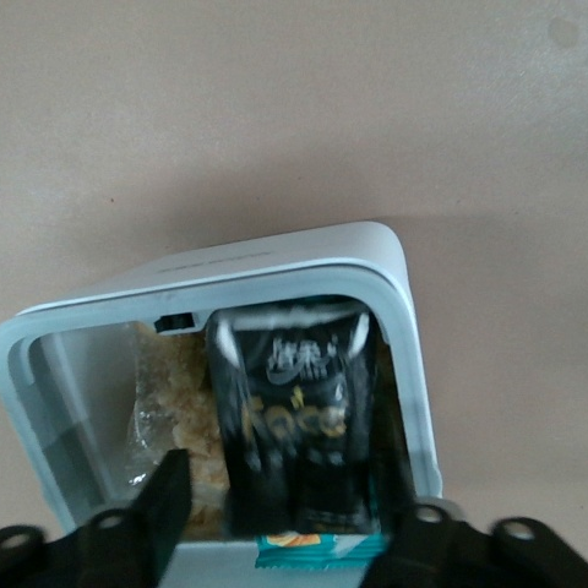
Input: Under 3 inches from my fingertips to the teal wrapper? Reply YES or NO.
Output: YES
